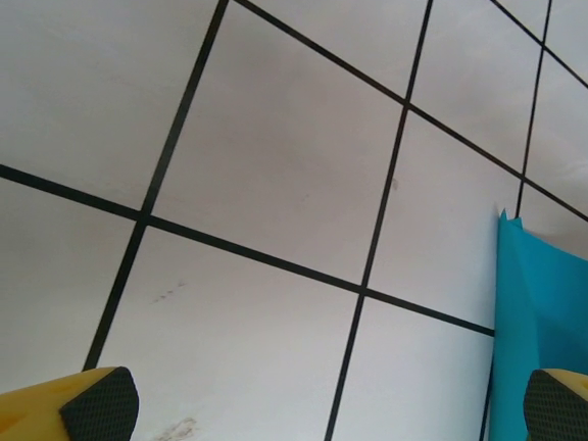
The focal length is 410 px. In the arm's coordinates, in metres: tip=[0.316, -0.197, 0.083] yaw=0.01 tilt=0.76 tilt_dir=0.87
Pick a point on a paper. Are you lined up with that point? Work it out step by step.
Paper: at (564, 304)
Where the gripper would land, going straight down: (229, 343)
Gap right in the image ≈ 0.217 m
Gap up in the image ≈ 0.008 m
Image right, in the arm's axes = (cos(yaw), sin(yaw)) = (cos(0.01), sin(0.01)) = (1.000, 0.010)
Image up, in the arm's axes = (-sin(yaw), cos(yaw)) = (-0.010, 1.000)
Move = gap right × image right + gap up × image up = 0.217 × (1.000, 0.010) + 0.008 × (-0.010, 1.000) = (0.217, 0.010) m
New position = tip + move = (0.316, -0.197) + (0.217, 0.010) = (0.533, -0.187) m
Distance to move = √(0.217² + 0.010²) = 0.217 m
Lined up (within 0.02 m)? 0.217 ≥ 0.02, so no
